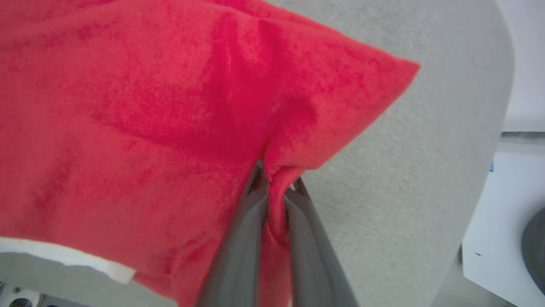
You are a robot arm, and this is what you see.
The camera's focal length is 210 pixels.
The camera is separated from pixel (419, 169) by 21cm.
From the viewpoint of this photo, pixel (455, 119) is 22cm away.
Relative to the camera, pixel (409, 215) sits at a depth of 21cm.
Relative to the camera, pixel (392, 274) sits at a depth of 22cm.
From where the picture was taken, pixel (450, 79) is about 21cm away.
The camera is separated from pixel (389, 282) by 22cm.
